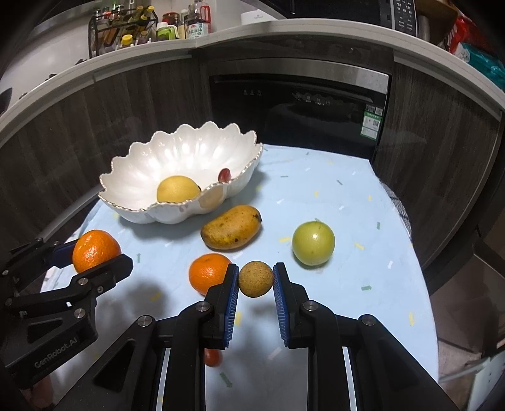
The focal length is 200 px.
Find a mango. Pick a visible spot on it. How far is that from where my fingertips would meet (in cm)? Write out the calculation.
Where the fingertips would meet: pixel (256, 272), depth ≈ 12.9 cm
Mango: pixel (235, 227), depth ≈ 21.9 cm
Ahead = object depth − fingertip depth = 21.9 − 12.9 = 9.0 cm
Right of the fingertips ≈ -2.2 cm
Down from the fingertips ≈ -2.6 cm
Distance = √(ahead² + right² + down²) = √(9.0² + (-2.2)² + (-2.6)²) = 9.6 cm
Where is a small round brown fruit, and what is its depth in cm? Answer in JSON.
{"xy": [255, 276], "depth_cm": 10.9}
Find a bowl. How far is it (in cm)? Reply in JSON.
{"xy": [197, 154], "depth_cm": 38.5}
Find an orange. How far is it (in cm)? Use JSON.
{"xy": [207, 270], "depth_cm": 17.2}
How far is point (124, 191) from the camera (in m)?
0.282
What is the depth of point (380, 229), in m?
0.239
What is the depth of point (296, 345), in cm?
6.5
